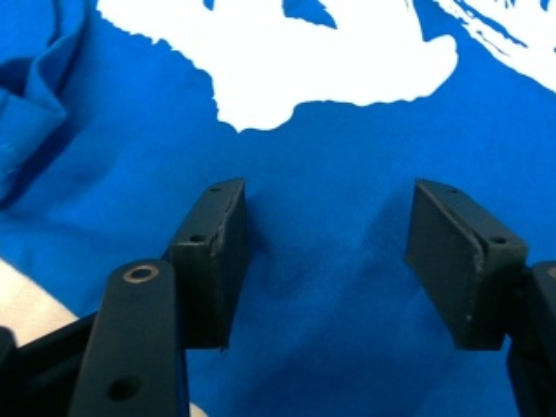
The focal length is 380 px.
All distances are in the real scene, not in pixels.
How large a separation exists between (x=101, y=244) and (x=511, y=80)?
12.0 cm

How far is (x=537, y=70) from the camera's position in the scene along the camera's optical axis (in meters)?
0.101

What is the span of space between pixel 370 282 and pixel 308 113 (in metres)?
0.048

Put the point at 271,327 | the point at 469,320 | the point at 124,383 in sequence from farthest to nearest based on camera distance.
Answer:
the point at 271,327 → the point at 469,320 → the point at 124,383

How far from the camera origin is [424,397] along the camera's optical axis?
90mm

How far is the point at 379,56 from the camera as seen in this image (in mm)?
104

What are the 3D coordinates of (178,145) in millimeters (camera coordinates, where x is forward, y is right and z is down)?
(104, -27, -17)

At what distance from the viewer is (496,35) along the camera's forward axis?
0.103 m

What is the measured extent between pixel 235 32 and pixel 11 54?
6.3cm

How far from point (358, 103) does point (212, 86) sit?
0.041 m

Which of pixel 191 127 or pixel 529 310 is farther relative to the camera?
pixel 191 127

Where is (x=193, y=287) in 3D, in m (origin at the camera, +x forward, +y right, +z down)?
(0.072, -0.016, 0.015)

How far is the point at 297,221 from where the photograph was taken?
3.87 inches

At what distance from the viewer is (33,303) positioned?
10.9cm

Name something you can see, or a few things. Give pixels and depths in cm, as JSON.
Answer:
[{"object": "folded sleeve", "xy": [0, 122], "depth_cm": 10.0}]

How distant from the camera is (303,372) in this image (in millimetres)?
92

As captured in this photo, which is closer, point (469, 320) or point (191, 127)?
point (469, 320)

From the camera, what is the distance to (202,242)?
7.0cm
